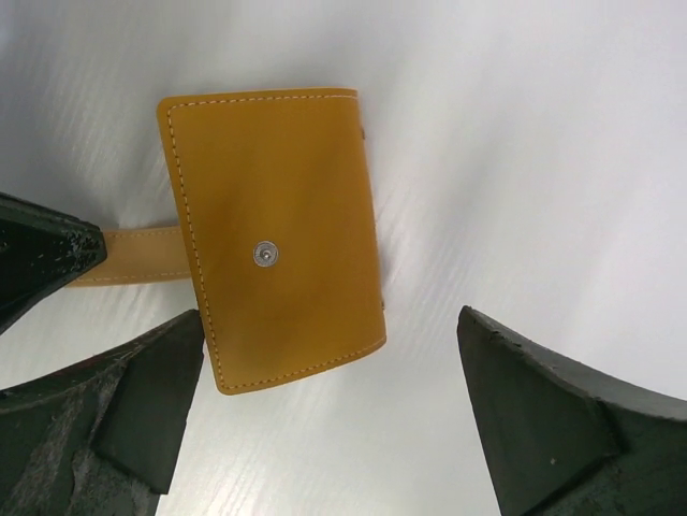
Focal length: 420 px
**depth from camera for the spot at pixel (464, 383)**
About 0.215 metres

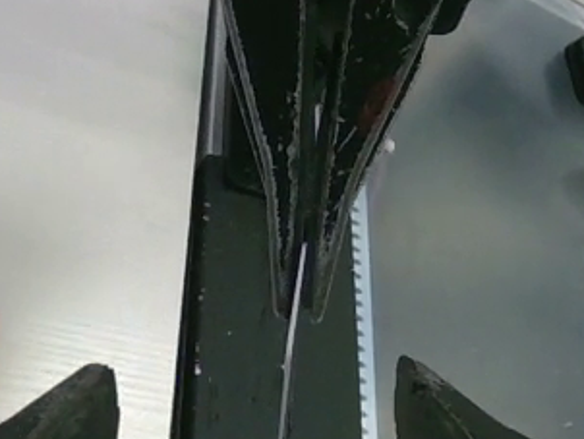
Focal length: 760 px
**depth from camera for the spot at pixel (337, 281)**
About 0.515 metres

